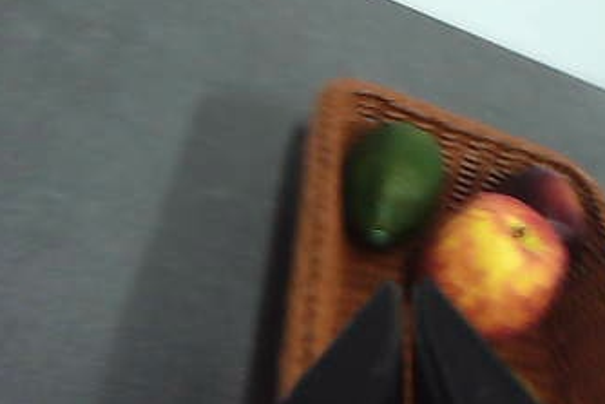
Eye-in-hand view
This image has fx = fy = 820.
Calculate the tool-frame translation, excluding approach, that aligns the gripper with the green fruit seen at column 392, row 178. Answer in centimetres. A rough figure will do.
1 to the left and 12 down

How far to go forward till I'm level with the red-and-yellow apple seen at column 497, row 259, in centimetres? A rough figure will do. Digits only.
24

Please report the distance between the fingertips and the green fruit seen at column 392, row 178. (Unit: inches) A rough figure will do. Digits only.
12

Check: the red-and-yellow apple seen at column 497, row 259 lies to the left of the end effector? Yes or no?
No

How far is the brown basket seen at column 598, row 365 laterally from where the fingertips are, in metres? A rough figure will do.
0.10 to the right

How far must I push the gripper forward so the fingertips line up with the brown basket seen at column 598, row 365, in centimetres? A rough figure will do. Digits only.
25

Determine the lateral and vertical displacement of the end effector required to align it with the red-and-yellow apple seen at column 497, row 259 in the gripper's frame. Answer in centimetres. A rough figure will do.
4 to the right and 13 down

